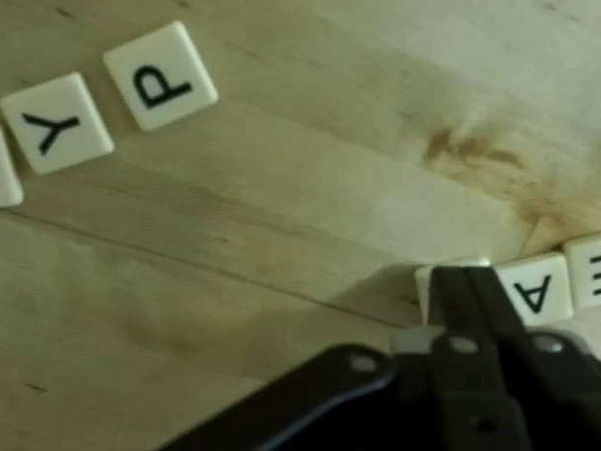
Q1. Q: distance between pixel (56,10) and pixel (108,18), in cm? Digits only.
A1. 1.1

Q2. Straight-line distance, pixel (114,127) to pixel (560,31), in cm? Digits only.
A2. 10.2

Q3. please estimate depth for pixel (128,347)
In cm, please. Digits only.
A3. 18.8

